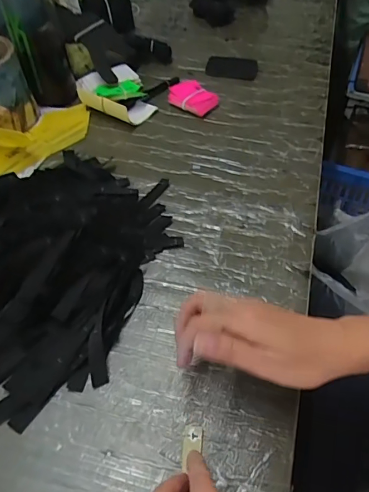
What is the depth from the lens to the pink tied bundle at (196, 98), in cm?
66.5
